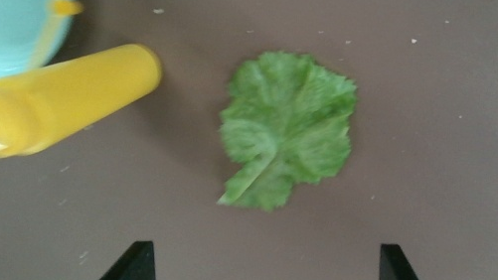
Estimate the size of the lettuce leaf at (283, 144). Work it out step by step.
Real size ≈ 14.7 cm
Opposite edges: (277, 207), (293, 53)
Size in the image = √((293 - 277)² + (207 - 53)²) = 155 px
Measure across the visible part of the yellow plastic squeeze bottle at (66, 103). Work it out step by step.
Real size ≈ 4.4 cm
Opposite edges: (56, 65), (74, 131)
Size in the image = √((74 - 56)² + (131 - 65)²) = 68 px
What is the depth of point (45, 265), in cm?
44.4
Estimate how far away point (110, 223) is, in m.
0.41
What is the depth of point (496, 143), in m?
0.32
